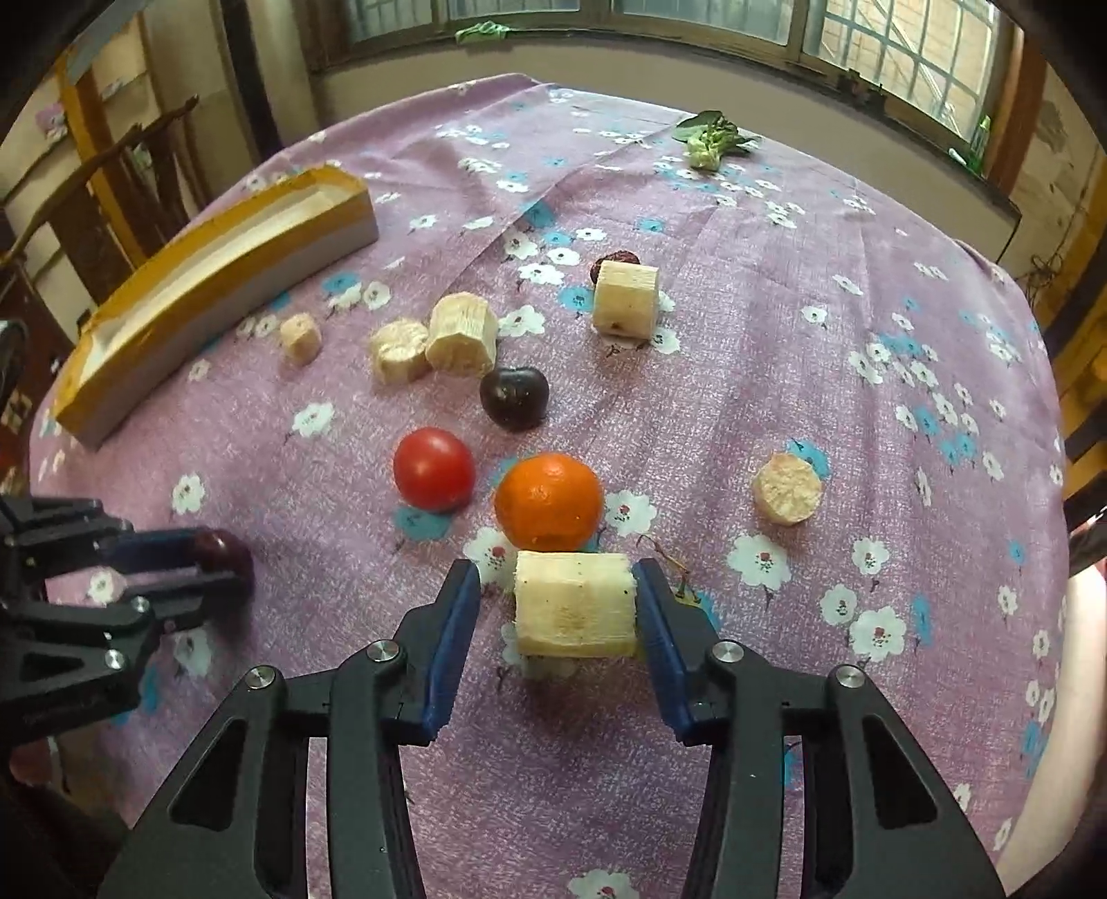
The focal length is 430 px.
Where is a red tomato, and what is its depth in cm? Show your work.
Location: (432, 463)
Edges: (434, 428), (434, 512)
Size in pixels = 512 - 428 = 84 px
Actual size ≈ 3.0 cm
Depth = focal length · actual size / size in pixels = 430 · 3.0 / 84 = 15.4 cm
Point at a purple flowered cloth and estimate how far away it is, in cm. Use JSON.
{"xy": [828, 329], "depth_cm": 21.2}
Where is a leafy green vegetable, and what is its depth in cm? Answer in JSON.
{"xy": [709, 135], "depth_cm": 34.6}
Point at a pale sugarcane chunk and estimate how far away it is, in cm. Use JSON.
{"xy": [574, 600], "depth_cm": 11.2}
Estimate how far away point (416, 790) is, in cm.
10.7
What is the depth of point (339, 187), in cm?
27.6
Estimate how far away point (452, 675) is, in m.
0.08
